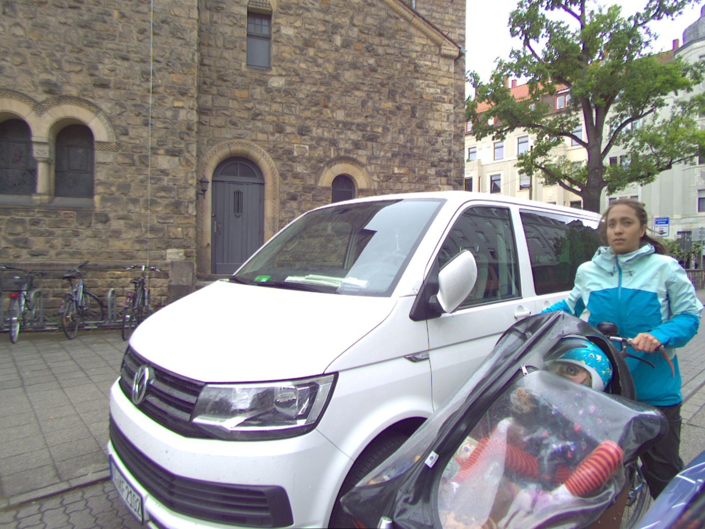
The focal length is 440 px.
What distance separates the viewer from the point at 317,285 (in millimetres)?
2280

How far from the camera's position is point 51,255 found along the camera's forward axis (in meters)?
8.02

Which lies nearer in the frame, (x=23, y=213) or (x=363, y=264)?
(x=363, y=264)

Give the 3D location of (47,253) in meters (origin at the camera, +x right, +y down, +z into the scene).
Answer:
(-5.71, -0.19, 8.01)

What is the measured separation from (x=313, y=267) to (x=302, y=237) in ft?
1.22

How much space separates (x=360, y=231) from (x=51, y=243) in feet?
22.9

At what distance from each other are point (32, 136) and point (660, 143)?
95.5 feet

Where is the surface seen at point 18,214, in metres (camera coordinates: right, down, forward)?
(-6.16, -0.88, 7.86)

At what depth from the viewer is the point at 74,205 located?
817 cm

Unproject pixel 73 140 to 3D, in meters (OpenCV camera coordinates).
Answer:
(-5.55, -2.38, 8.50)

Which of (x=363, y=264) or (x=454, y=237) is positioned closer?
(x=454, y=237)

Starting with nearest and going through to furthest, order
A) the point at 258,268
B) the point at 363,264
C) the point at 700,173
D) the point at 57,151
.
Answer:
1. the point at 363,264
2. the point at 258,268
3. the point at 57,151
4. the point at 700,173

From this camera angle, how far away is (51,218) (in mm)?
8026

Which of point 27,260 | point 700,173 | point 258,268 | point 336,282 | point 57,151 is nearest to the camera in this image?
point 336,282

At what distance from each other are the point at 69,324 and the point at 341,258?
18.7 ft

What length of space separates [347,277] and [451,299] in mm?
1101

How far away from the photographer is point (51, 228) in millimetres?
8030

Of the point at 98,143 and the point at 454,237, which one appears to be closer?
the point at 454,237

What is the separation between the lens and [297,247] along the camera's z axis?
3429 mm

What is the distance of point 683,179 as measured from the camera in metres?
36.7

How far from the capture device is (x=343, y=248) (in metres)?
4.12

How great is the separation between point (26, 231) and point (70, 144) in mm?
1836

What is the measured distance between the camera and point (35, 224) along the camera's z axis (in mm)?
7944
